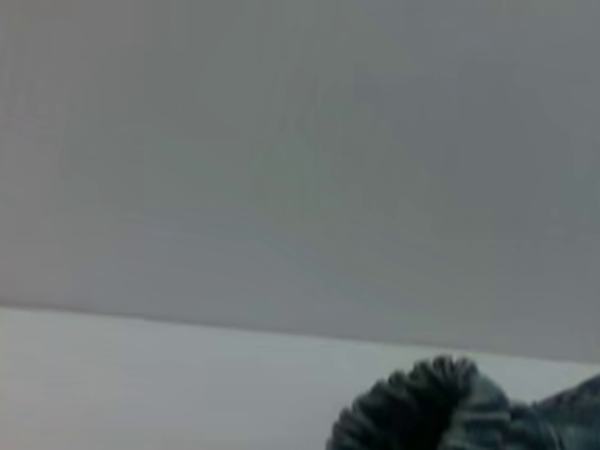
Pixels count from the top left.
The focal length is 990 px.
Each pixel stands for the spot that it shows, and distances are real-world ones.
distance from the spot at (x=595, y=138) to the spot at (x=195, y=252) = 17.4 centimeters
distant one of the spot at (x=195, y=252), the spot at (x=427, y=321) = The spot at (x=427, y=321)
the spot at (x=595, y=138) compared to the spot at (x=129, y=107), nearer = The spot at (x=129, y=107)
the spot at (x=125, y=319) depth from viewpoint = 40.3 centimeters
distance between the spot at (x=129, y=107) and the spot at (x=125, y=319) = 9.4 centimeters
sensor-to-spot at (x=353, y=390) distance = 41.7 centimeters
